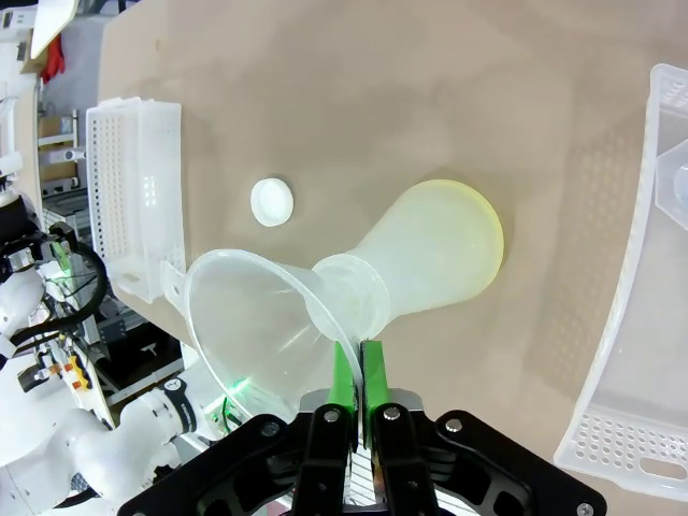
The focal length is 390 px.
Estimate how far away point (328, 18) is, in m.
0.332
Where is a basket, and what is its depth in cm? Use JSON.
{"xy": [120, 169], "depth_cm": 57.5}
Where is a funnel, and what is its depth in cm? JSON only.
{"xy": [269, 321], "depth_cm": 18.6}
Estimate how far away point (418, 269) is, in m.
0.215
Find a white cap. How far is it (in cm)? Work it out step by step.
Location: (271, 194)
Endpoints: (271, 178), (271, 226)
Size in the image = 226 - 178 = 48 px
True size ~ 5.3 cm
Distance = focal length * true size / size in the image = 390 * 5.3 / 48 = 43.1 cm
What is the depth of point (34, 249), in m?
0.349
